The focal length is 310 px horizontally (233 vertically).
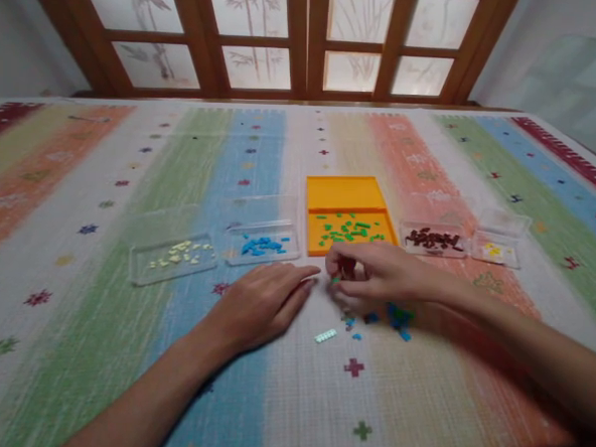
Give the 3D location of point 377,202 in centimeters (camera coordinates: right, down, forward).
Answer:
(13.4, -4.8, 50.9)

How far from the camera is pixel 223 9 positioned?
5.216 feet

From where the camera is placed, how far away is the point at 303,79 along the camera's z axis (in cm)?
199.4

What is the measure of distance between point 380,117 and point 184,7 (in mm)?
1640

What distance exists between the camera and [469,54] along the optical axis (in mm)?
1781

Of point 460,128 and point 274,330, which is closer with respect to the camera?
point 274,330

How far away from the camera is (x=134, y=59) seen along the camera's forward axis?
186.4cm

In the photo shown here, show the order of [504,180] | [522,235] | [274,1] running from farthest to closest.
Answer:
[274,1] → [504,180] → [522,235]

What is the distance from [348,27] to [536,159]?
1760mm

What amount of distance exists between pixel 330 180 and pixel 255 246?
20.3 cm

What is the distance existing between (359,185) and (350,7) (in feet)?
6.101

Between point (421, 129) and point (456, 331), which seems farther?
point (421, 129)

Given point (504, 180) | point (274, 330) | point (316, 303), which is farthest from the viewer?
point (504, 180)

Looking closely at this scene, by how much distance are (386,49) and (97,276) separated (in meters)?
2.219

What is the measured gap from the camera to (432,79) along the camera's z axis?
6.521 feet

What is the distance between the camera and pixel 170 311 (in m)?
0.409

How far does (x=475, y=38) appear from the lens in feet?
5.494

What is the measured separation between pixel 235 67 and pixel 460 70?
61.48 inches

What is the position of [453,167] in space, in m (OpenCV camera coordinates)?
(0.321, -0.152, 0.592)

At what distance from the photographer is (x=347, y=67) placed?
1.935 m

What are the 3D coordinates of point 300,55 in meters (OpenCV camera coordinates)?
(0.007, -1.425, 1.824)

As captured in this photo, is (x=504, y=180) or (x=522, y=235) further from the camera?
(x=504, y=180)

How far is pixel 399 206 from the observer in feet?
1.684
